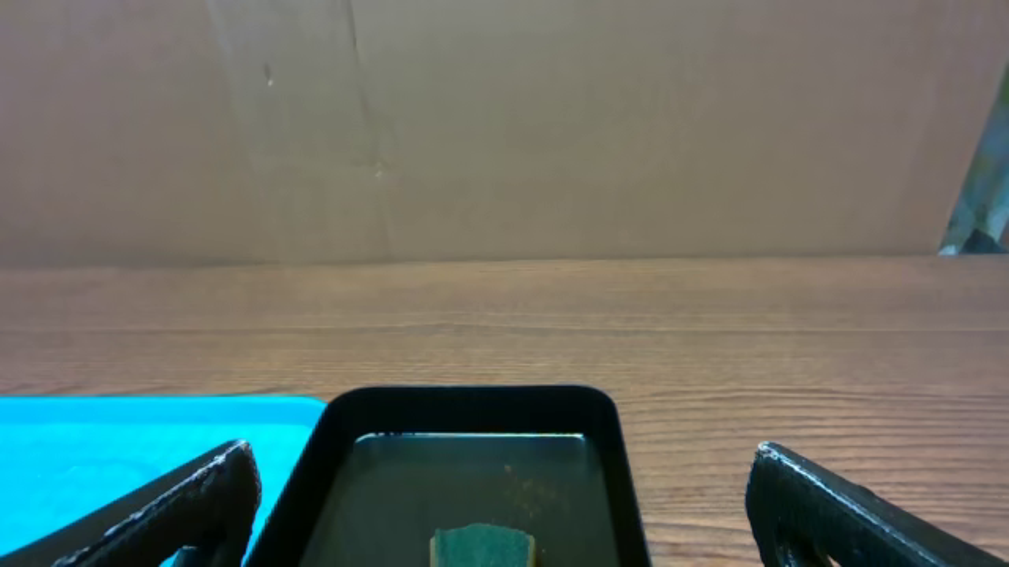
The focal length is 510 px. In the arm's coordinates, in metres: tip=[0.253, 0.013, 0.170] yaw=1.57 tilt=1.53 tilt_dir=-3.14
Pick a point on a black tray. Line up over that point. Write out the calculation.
Black tray: at (472, 399)
Going straight down, the gripper lands: below the image
Error right in the image ≈ -0.027 m
Error up in the image ≈ 0.204 m
Image right, in the arm's axes = (cos(yaw), sin(yaw)) = (cos(1.57), sin(1.57)) = (0.001, 1.000)
Image up, in the arm's axes = (-sin(yaw), cos(yaw)) = (-1.000, 0.001)
Move = error right · image right + error up · image up = -0.027 · (0.001, 1.000) + 0.204 · (-1.000, 0.001) = (-0.204, -0.027) m
Target = tip + move = (0.253, 0.013) + (-0.204, -0.027) = (0.049, -0.014) m
Distance to move = √((-0.204)² + (-0.027)²) = 0.206 m
Lined up before moving (within 0.02 m)? 0.206 ≥ 0.02, so no
